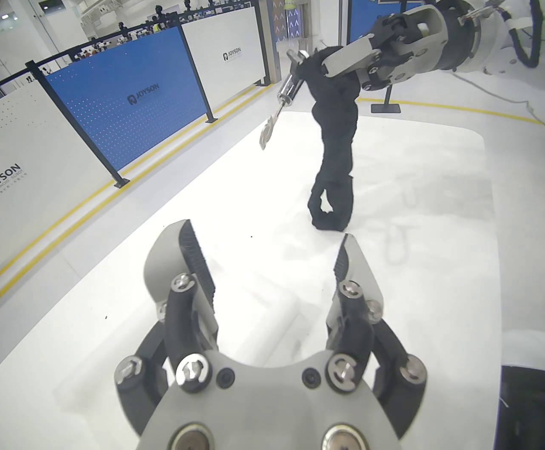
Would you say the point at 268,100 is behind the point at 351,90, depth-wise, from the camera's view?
Yep.
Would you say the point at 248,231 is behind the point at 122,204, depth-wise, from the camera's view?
Nope.
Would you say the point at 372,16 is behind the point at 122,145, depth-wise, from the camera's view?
Yep.
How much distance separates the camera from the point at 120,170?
2.12 m.
